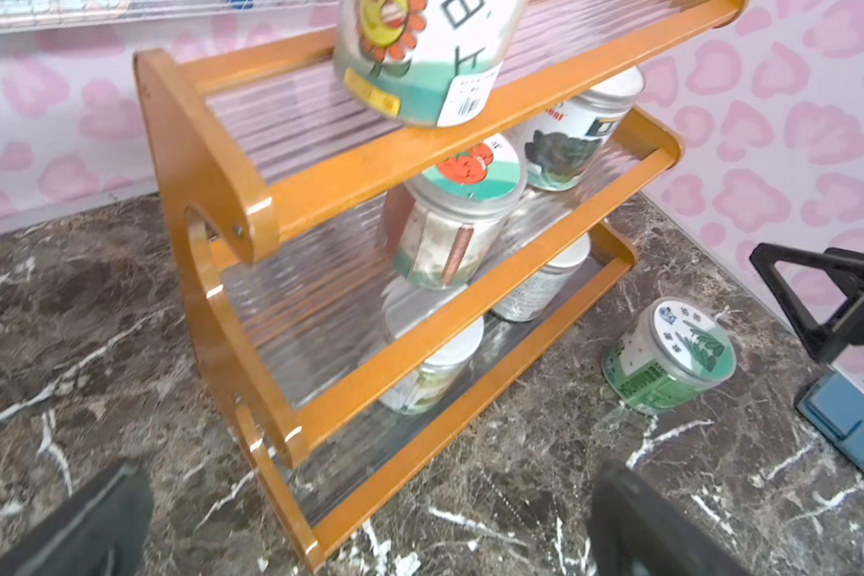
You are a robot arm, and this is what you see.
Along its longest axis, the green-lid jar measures 0.115 m.
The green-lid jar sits 0.421 m from the camera.
